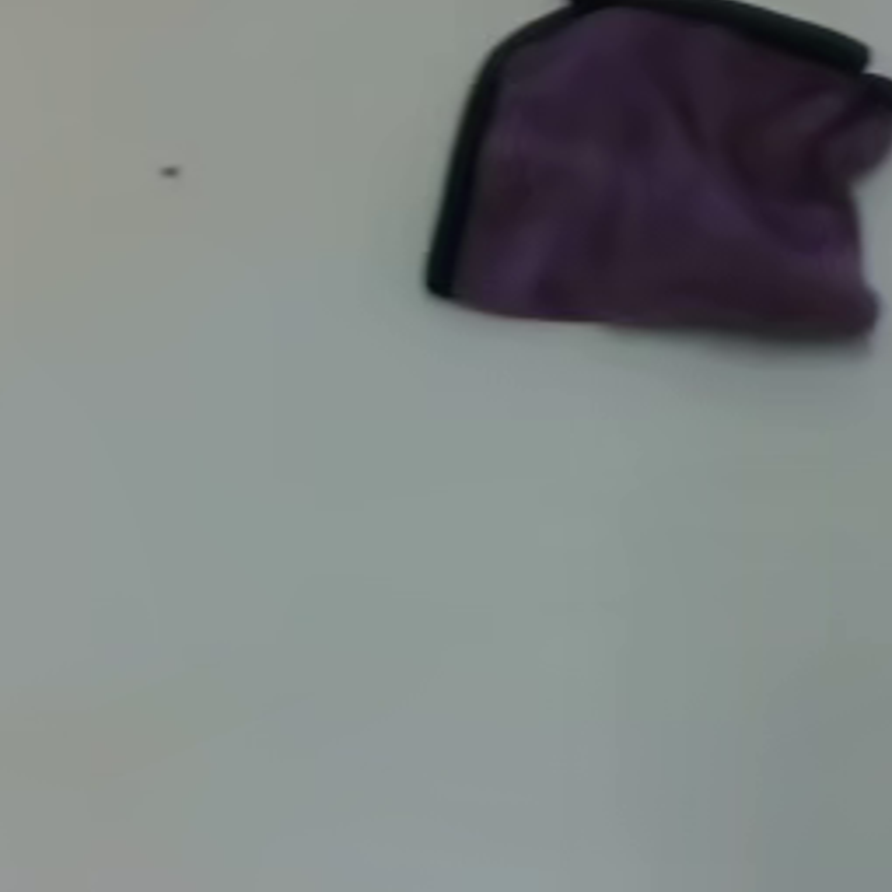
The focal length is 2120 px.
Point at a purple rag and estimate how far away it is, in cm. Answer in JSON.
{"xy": [666, 148], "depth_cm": 57.6}
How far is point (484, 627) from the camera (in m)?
0.522
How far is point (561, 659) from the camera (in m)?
0.517
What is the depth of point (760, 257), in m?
0.559
